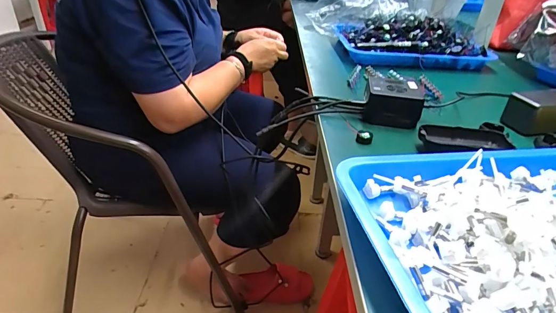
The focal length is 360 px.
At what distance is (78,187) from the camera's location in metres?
0.869

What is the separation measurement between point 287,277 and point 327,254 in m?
0.237

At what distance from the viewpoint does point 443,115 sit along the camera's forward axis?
591mm

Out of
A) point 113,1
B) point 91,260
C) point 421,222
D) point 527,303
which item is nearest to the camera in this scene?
point 527,303

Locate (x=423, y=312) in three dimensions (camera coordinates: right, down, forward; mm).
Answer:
(93, 100, 232)

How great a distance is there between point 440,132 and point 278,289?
77.7cm

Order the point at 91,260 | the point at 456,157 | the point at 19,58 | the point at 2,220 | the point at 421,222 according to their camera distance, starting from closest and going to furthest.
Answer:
the point at 421,222, the point at 456,157, the point at 19,58, the point at 91,260, the point at 2,220

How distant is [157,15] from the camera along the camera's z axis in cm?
62.9

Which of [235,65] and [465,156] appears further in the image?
[235,65]

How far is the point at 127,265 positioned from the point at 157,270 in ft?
0.341

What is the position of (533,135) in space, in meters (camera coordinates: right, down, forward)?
(0.372, -0.031, 0.527)

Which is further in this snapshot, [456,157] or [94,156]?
[94,156]

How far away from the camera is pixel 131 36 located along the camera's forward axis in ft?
2.097

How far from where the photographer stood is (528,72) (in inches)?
30.77

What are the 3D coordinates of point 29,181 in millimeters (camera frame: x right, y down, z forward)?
(-1063, 106, 1550)

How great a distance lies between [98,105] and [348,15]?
2.498ft

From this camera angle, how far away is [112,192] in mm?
893

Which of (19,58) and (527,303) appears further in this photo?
(19,58)

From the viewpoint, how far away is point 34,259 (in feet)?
4.052

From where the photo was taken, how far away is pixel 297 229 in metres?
1.516

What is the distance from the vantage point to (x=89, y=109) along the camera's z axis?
81.1 cm

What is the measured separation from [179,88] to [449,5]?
1.004 metres

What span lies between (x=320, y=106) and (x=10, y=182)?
159.1 cm
